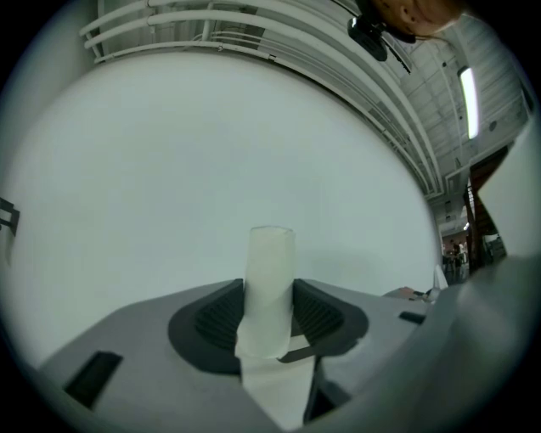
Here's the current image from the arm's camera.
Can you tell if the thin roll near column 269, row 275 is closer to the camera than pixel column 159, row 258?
yes

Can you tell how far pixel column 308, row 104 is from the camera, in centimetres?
Somewhere near 56.1 cm.

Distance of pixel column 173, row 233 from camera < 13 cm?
no

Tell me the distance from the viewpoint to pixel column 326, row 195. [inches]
About 14.1 in.

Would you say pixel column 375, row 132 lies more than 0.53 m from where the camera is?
yes

